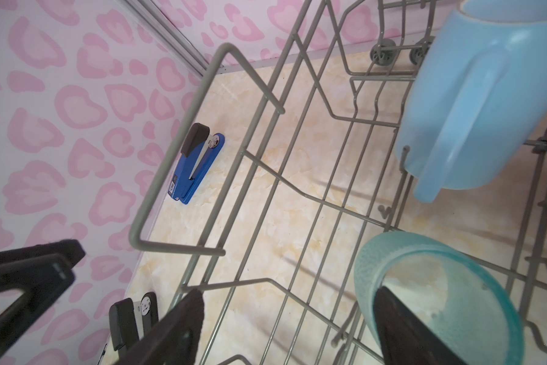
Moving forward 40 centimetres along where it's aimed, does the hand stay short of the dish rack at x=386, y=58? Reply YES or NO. NO
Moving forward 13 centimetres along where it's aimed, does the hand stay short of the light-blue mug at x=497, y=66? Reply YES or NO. NO
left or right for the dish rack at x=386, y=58 right
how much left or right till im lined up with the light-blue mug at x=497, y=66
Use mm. right by 111
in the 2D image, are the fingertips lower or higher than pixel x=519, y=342 higher
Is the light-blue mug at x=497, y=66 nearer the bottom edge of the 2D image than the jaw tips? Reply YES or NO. NO
